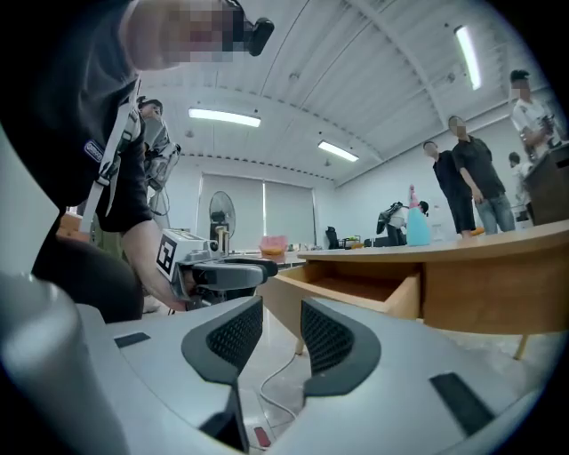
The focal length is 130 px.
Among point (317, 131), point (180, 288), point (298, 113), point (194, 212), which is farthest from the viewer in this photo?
point (194, 212)

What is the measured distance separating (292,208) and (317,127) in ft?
7.342

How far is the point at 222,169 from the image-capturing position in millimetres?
3190

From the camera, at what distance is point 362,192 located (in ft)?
12.002

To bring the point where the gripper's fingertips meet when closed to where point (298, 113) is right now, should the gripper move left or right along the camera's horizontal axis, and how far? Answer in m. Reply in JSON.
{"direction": "right", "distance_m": 0.286}

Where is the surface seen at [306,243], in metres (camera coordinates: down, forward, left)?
(0.437, 4.008, -0.714)

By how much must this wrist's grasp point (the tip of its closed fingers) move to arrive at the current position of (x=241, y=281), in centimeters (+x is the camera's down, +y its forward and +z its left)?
(1.7, 6.3, 4.9)

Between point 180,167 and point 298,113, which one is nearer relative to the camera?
point 298,113

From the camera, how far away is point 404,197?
2530 millimetres

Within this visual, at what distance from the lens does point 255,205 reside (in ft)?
11.651

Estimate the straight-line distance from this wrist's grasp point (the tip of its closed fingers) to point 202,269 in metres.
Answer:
0.129

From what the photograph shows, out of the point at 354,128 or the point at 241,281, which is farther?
the point at 354,128

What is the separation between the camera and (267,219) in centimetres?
363.6

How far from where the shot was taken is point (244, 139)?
2611mm

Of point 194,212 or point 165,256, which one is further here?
point 194,212

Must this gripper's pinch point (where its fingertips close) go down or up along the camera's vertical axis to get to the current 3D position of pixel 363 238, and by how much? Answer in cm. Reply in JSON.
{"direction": "down", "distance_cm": 21.4}

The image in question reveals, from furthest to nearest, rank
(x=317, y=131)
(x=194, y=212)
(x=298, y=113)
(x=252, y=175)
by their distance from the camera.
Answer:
(x=252, y=175), (x=194, y=212), (x=317, y=131), (x=298, y=113)

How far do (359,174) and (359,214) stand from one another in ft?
4.181

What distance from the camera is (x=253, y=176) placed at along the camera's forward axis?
3.469 meters

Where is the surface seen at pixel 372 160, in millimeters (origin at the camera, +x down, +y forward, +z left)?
(-1952, 3109, -2540)

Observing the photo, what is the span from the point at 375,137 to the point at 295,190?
2.565 m

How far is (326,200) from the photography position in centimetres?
424.1

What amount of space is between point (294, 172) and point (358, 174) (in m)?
1.979

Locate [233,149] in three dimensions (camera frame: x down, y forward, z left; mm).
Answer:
(-1963, 2895, 1210)

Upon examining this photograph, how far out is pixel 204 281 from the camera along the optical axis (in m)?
0.174

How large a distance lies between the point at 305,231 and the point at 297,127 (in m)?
2.773

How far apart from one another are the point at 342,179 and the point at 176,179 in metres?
4.964
